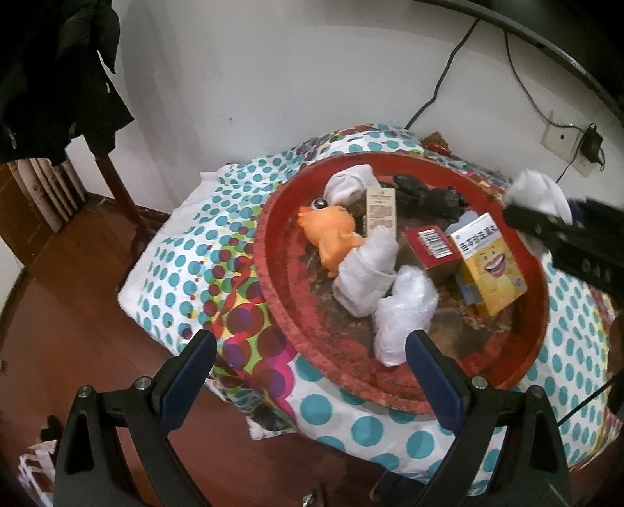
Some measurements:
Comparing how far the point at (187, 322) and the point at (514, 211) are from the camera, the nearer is the point at (514, 211).
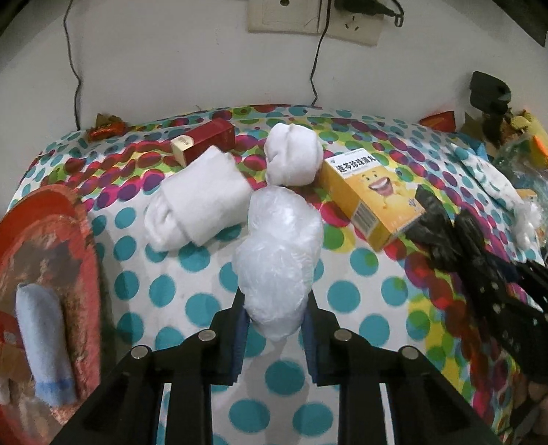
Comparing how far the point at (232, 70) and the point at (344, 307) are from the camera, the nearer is the point at (344, 307).
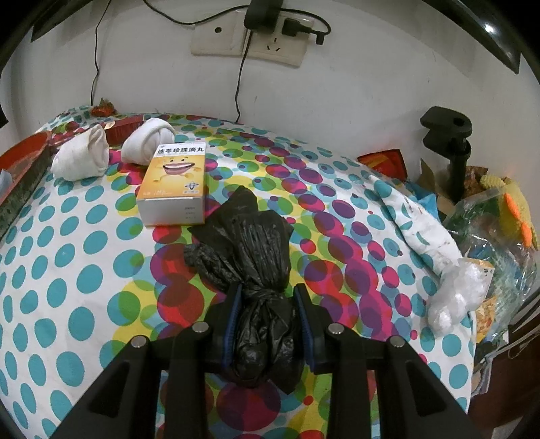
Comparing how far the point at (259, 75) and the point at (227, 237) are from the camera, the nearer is the point at (227, 237).
